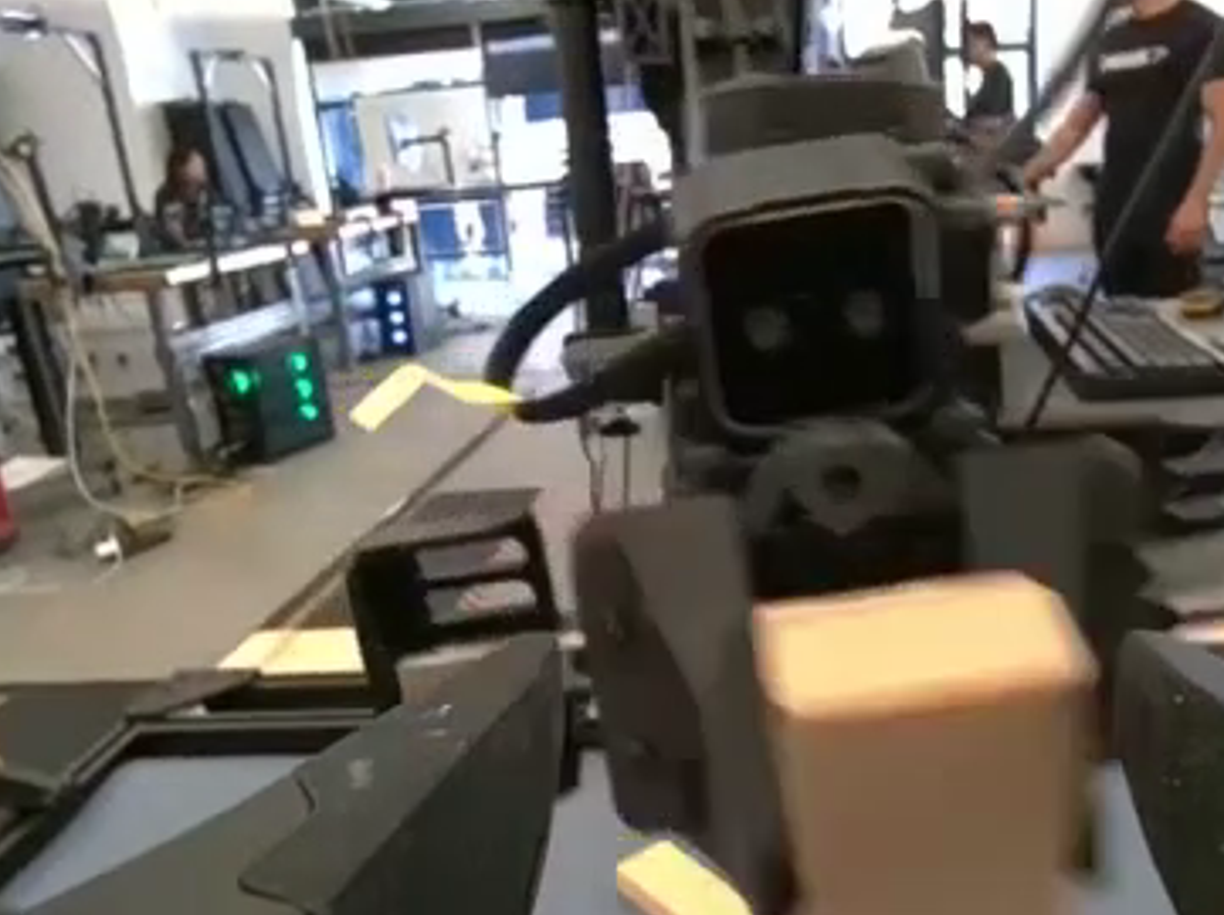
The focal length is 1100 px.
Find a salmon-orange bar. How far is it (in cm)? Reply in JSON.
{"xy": [923, 672], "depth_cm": 10.6}
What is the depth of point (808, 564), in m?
0.20
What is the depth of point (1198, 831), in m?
0.09
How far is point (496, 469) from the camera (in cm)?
416.7
